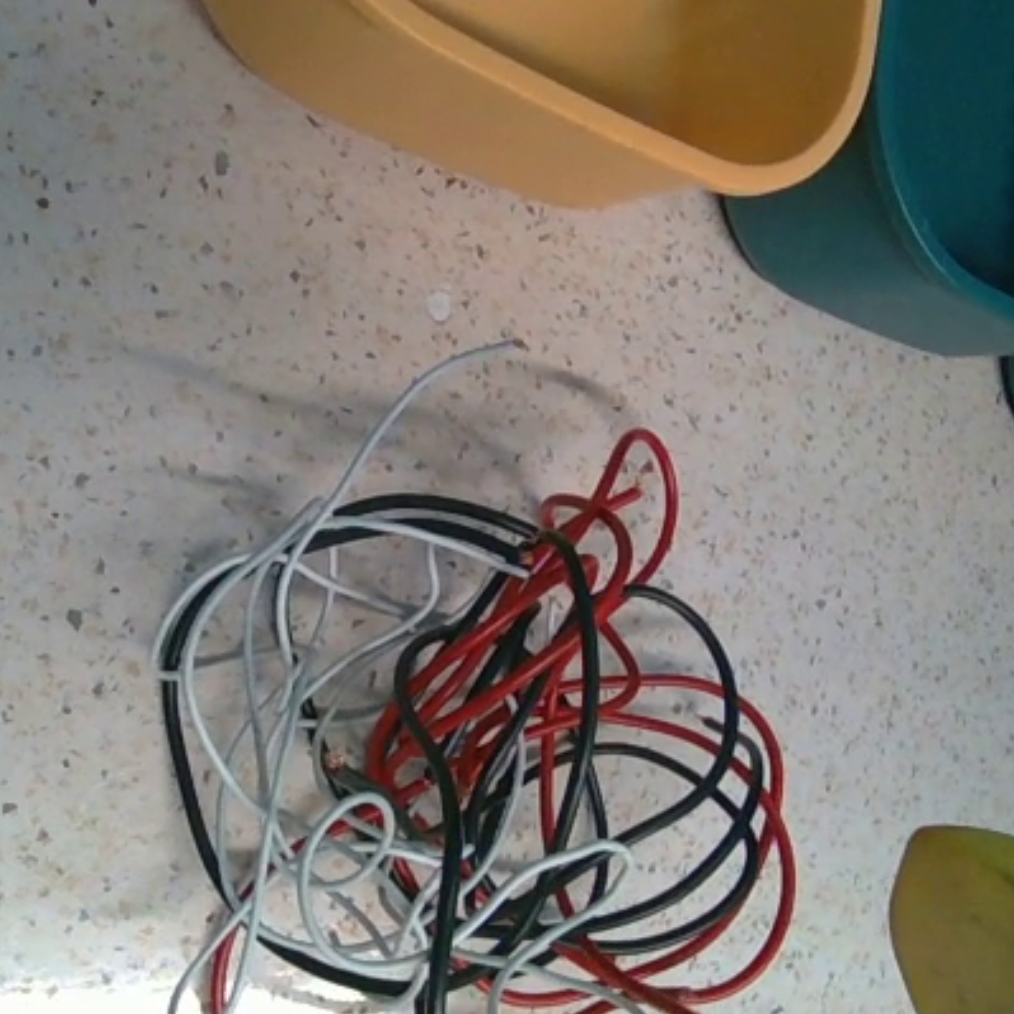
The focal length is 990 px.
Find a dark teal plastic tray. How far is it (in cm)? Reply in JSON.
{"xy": [1007, 196], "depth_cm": 35.6}
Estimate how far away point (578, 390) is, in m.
0.273
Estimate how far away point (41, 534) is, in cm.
20.2
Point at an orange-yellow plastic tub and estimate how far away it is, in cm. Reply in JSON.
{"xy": [578, 54], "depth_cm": 26.7}
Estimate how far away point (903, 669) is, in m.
0.346
